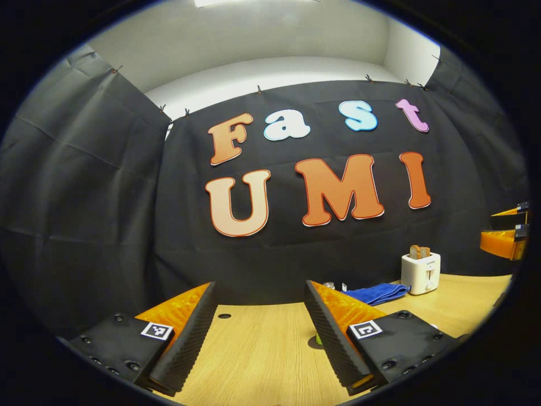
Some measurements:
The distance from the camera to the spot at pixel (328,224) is 707 mm.
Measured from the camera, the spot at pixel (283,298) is 700 mm away.
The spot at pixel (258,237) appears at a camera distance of 745 mm.
